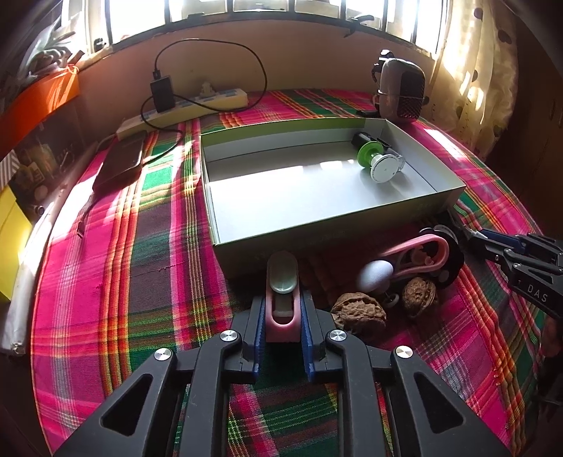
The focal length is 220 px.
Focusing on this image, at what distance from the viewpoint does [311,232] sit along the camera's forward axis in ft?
0.413

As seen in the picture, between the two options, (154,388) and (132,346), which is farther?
(132,346)

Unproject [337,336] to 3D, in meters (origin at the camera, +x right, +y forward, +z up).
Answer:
(0.022, 0.078, -0.039)

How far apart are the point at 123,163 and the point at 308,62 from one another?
47.5cm

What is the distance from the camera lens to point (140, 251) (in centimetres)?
14.8

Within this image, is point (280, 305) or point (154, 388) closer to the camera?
point (154, 388)

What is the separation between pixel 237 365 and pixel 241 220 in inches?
4.58

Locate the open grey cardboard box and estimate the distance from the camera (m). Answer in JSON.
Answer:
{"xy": [317, 243], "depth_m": 0.137}

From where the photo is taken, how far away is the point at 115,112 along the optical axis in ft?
1.071

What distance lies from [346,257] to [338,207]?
49mm

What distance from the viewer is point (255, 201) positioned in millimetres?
180

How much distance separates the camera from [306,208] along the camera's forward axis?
6.92 inches

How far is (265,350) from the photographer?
0.111 meters

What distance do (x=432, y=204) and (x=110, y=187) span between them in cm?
34.7

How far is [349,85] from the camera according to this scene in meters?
0.477

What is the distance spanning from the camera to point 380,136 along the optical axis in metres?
0.262

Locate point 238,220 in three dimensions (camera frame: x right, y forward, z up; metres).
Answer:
(-0.033, 0.166, 0.014)
